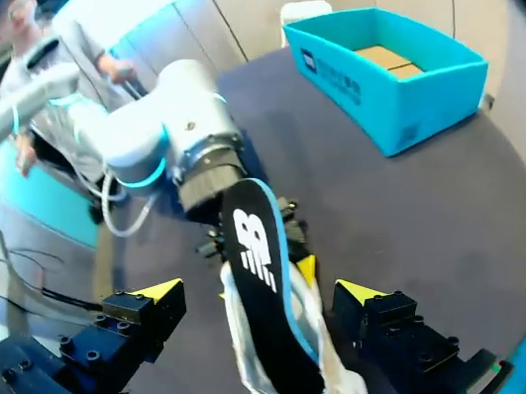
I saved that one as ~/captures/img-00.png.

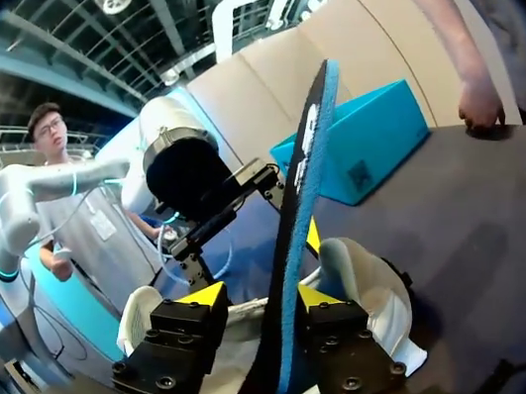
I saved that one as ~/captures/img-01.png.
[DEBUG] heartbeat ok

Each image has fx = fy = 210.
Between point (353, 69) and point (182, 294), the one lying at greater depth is point (353, 69).
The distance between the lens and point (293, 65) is 72.6 inches.
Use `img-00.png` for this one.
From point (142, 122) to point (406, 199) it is 15.4 inches.
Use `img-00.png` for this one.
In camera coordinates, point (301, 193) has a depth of 12.4 inches.
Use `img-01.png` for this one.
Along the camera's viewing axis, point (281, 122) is 77.4 inches out.
